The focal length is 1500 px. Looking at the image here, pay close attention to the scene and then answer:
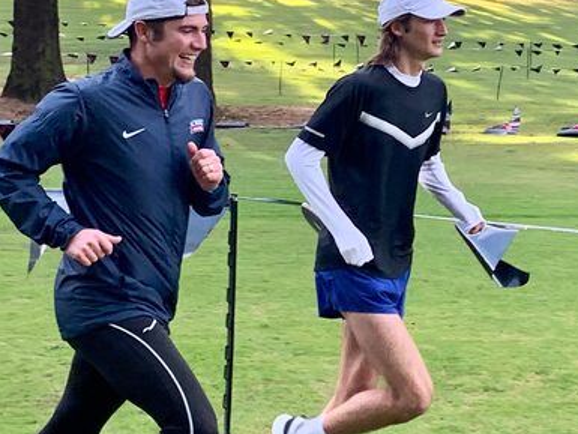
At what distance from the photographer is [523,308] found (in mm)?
9178

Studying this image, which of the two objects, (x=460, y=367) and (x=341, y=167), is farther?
(x=460, y=367)

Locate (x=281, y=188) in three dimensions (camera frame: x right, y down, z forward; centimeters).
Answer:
(-8, -30, 1586)

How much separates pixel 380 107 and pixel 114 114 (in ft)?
3.29

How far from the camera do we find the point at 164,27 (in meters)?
4.32

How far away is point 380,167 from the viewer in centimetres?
488

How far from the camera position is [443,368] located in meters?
7.59

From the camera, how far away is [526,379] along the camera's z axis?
735 cm

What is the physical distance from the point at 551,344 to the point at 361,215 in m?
3.57

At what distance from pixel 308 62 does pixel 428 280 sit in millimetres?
29222

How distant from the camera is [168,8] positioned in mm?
4329

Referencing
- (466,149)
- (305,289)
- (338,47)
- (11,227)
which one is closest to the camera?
(305,289)

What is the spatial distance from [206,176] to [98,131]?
1.08 feet

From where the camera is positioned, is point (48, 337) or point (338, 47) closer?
point (48, 337)

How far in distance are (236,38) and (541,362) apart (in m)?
34.6

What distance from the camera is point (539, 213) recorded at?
1376 centimetres

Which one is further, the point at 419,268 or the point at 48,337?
the point at 419,268

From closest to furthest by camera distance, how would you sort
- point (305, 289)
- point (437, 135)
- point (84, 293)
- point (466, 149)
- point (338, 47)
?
1. point (84, 293)
2. point (437, 135)
3. point (305, 289)
4. point (466, 149)
5. point (338, 47)

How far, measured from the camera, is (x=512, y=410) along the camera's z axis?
22.1ft

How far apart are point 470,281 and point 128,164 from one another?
20.4 feet

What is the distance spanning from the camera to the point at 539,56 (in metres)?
40.4

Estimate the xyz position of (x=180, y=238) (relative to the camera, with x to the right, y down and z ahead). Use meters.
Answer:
(-0.31, 0.06, 4.40)

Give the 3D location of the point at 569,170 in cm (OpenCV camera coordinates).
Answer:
(344, -57, 1820)
